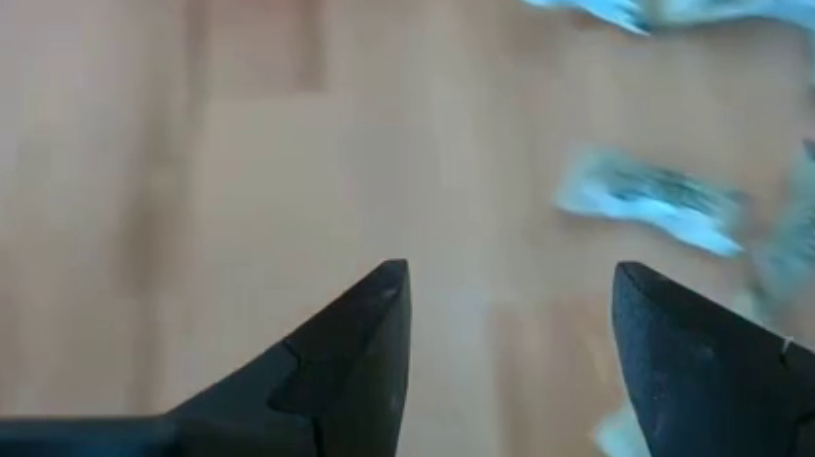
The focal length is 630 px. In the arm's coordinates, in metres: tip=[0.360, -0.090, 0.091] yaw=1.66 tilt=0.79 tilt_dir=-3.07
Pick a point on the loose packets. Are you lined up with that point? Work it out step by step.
Loose packets: pixel (656, 193)
Going straight down, the gripper lands at: (487, 366)
Offset right in the image ~ 0.051 m
Offset up in the image ~ 0.048 m
Image right, in the arm's axes = (cos(yaw), sin(yaw)) = (cos(1.66), sin(1.66)) = (-0.089, 0.996)
Image up, in the arm's axes = (-sin(yaw), cos(yaw)) = (-0.996, -0.089)
Move = offset right * image right + offset up * image up = 0.051 * (-0.089, 0.996) + 0.048 * (-0.996, -0.089) = (-0.052, 0.047) m
Target = tip + move = (0.360, -0.090) + (-0.052, 0.047) = (0.308, -0.043) m
Distance to move = sqrt((-0.052)**2 + 0.047**2) = 0.070 m
Lined up (within 0.02 m)? 0.070 >= 0.02, so no
